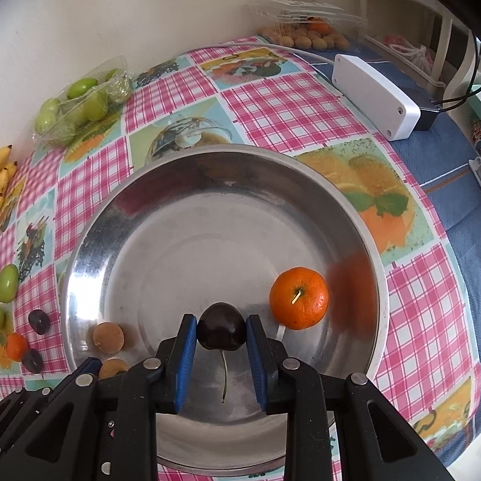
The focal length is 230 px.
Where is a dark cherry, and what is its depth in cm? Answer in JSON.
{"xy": [221, 325], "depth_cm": 11.5}
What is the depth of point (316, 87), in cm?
19.2
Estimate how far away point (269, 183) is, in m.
0.156
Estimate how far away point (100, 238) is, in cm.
17.4
